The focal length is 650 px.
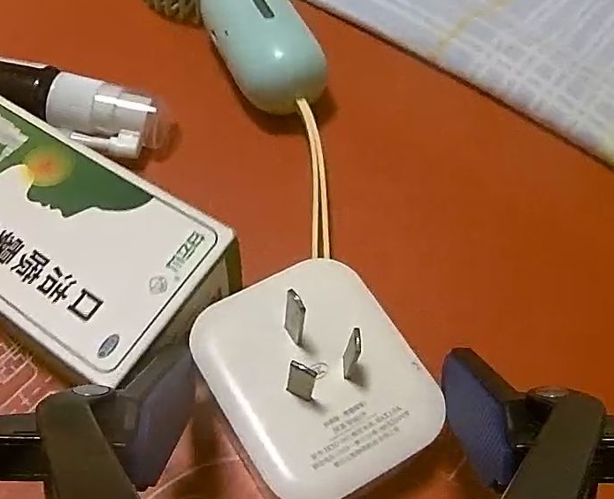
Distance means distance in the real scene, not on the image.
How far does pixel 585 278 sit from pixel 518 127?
6.7 cm

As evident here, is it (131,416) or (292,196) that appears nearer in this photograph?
(131,416)

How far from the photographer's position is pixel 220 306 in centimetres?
14.5

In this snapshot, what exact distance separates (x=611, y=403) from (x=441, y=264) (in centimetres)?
7.1

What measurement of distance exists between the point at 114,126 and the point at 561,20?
0.202 meters

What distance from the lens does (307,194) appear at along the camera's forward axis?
0.732 ft

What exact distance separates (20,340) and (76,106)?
8.5 cm

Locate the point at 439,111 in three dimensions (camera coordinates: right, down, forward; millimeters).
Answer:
(50, -52, 246)

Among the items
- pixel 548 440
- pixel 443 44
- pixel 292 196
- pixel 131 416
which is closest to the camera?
pixel 548 440

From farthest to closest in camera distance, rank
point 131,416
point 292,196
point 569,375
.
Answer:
point 292,196 → point 569,375 → point 131,416

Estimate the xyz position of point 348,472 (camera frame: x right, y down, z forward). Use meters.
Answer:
(0.008, 0.045, 0.128)

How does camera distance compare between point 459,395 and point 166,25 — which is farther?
point 166,25

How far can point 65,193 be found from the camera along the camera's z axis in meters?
0.180

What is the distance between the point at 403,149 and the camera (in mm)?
235

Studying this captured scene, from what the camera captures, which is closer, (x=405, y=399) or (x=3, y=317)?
(x=405, y=399)

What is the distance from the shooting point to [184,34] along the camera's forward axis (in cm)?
26.5

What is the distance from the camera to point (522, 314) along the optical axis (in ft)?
0.661

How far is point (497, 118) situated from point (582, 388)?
0.110m

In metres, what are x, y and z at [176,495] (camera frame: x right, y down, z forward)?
(-0.035, 0.066, 0.168)

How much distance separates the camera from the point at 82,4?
0.273m

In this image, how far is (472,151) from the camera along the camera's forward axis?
236 mm

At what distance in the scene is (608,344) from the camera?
7.75 inches

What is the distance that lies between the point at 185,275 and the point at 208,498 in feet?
0.197
